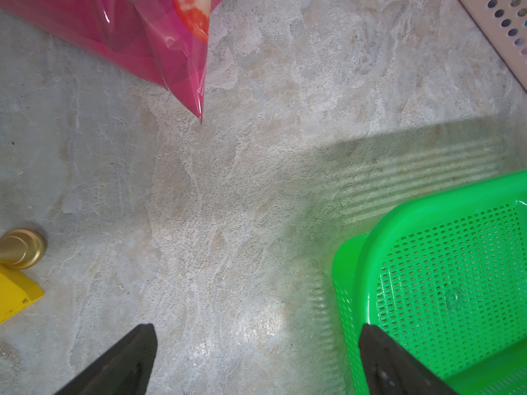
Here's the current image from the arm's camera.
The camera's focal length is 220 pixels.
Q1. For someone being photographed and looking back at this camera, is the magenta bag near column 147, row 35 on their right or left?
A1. Right

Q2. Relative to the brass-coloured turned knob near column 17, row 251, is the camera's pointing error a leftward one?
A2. No

